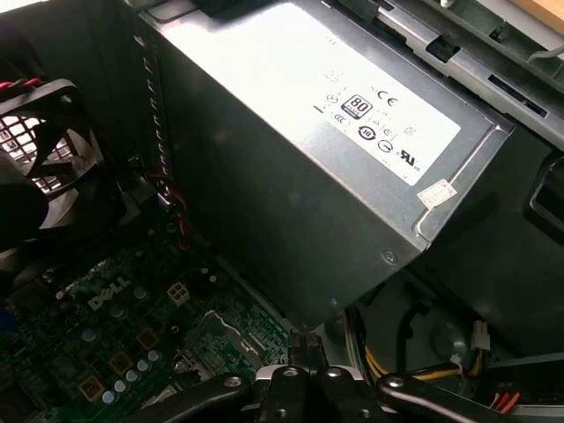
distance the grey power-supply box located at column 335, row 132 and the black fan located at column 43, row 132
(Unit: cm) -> 10.7
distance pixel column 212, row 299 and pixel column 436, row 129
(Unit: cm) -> 16.7
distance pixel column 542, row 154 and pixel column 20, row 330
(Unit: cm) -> 29.2
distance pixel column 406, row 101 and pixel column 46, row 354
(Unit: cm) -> 23.1
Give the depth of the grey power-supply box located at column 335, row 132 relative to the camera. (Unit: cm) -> 12.5
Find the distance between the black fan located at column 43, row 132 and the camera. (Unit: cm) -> 12.6
